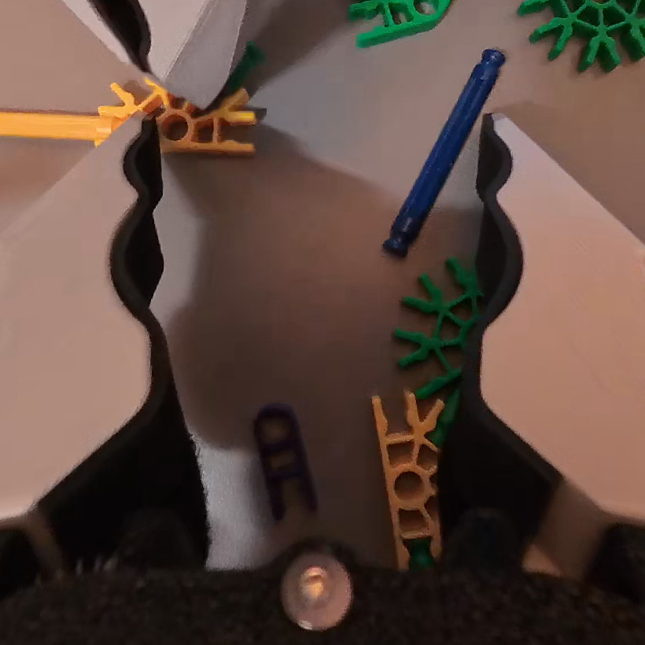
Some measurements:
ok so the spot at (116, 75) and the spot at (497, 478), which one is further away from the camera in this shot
The spot at (116, 75)
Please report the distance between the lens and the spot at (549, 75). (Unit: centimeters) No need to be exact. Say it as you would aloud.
Fifteen centimetres
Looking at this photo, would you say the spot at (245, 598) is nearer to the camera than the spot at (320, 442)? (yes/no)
Yes
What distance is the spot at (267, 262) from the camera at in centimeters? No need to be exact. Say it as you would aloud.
Fifteen centimetres
